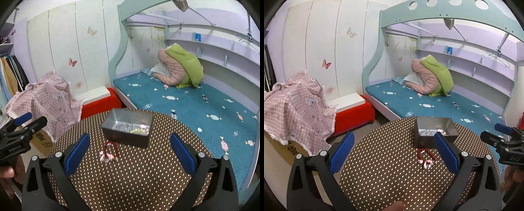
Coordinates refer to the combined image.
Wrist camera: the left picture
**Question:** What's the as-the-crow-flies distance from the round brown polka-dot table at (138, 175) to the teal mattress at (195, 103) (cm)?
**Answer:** 92.3 centimetres

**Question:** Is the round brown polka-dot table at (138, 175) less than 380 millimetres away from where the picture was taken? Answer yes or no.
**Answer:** yes

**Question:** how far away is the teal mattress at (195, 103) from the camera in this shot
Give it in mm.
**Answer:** 855 millimetres

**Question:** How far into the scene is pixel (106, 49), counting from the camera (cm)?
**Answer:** 124.7 centimetres

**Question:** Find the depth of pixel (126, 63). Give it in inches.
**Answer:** 58.7 inches

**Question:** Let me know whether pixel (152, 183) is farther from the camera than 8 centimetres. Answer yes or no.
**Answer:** yes

